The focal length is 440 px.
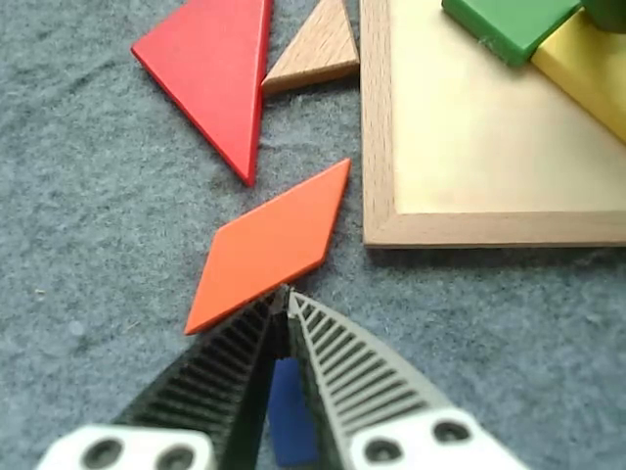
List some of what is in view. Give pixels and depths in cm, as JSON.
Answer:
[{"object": "red triangle", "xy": [215, 73], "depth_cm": 15.2}, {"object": "orange parallelogram", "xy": [270, 246], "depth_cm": 13.8}, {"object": "plain wooden triangle", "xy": [315, 49], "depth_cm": 15.1}]

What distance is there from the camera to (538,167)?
5.55 inches

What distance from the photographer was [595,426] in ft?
0.41

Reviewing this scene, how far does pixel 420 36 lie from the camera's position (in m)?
0.15

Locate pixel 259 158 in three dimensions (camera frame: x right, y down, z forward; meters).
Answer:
(-0.018, -0.027, 0.153)

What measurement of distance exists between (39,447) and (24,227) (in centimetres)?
7.4

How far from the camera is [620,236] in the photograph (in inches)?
5.06

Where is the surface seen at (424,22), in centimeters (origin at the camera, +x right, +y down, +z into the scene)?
(3.9, -7.5, 15.6)

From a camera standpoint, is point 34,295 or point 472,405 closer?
point 472,405

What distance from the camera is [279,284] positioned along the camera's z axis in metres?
0.14

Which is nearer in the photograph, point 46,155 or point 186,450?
point 186,450

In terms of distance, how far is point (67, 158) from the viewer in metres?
0.16

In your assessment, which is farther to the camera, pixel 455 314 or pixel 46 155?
pixel 46 155

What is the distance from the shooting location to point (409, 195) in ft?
0.47

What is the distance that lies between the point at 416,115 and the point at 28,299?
0.14m

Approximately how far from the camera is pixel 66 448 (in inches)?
2.70

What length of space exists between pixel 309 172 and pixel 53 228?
0.301 ft

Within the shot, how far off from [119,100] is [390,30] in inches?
3.93
